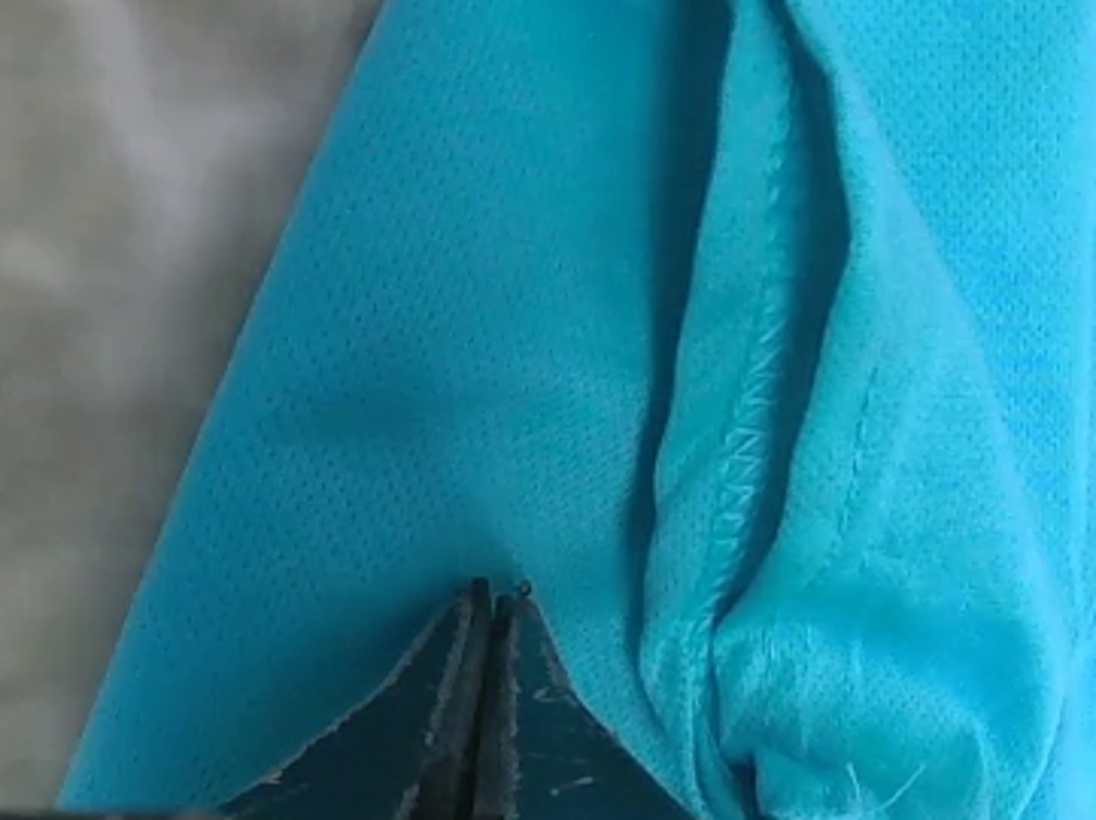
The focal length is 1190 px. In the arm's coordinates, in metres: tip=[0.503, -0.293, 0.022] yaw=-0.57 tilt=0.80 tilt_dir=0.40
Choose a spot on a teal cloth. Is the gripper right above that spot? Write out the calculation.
Teal cloth: at (900, 189)
Spot straight below the gripper: (481, 610)
Gap right in the picture ≈ 0.060 m
Gap up in the picture ≈ 0.053 m
Picture right, in the arm's axes = (cos(yaw), sin(yaw)) = (cos(-0.57), sin(-0.57)) = (0.842, -0.540)
Picture up, in the arm's axes = (-sin(yaw), cos(yaw)) = (0.540, 0.842)
Move = gap right * picture right + gap up * picture up = 0.060 * (0.842, -0.540) + 0.053 * (0.540, 0.842) = (0.079, 0.012) m
Goal = tip + move = (0.503, -0.293) + (0.079, 0.012) = (0.582, -0.281) m
Distance to move = sqrt(0.079^2 + 0.012^2) = 0.080 m
Lined up (within 0.02 m)? 0.080 >= 0.02, so no
